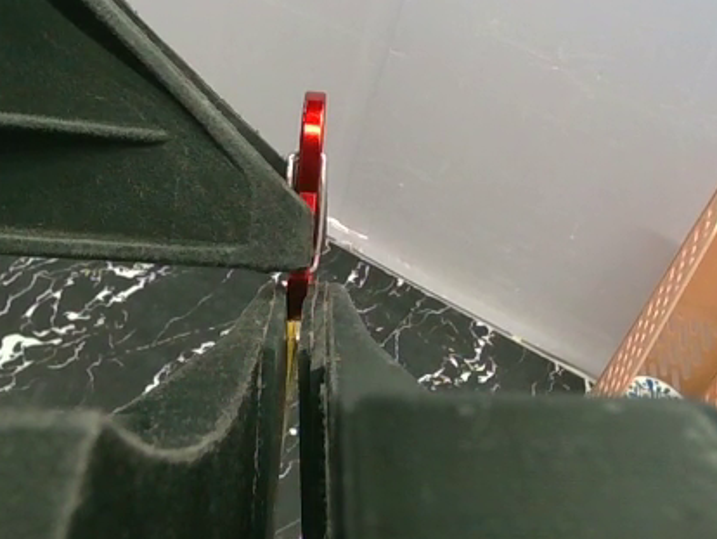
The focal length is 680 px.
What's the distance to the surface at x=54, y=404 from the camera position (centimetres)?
about 56.4 centimetres
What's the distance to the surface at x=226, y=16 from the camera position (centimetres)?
about 78.5 centimetres
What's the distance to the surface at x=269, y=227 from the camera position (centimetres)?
about 13.0 centimetres
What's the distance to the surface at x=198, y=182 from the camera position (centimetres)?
about 12.8 centimetres
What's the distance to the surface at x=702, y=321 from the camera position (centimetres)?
about 61.5 centimetres
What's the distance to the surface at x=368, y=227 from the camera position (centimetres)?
about 82.5 centimetres
